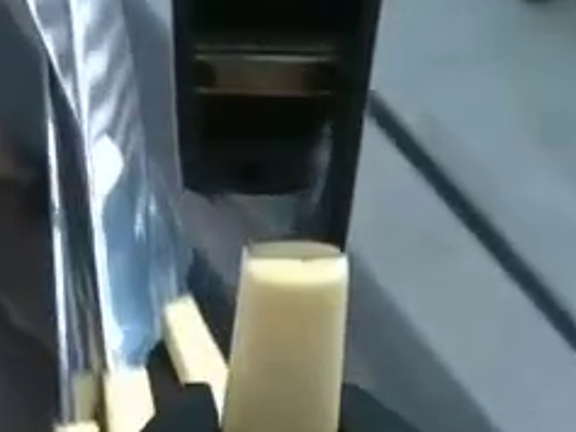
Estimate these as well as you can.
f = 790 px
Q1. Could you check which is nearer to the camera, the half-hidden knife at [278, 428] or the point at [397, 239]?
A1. Looks like the half-hidden knife at [278, 428].

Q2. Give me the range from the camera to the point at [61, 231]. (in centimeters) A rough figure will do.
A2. Estimated at 18 cm.

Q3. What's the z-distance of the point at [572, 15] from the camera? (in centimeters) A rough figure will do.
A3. I'd say 260 cm.

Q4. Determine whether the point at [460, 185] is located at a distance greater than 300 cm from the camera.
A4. no

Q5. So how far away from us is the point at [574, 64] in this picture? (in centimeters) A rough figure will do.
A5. I'd estimate 246 cm.

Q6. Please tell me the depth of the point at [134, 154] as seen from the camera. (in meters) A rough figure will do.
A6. It's about 0.18 m away.

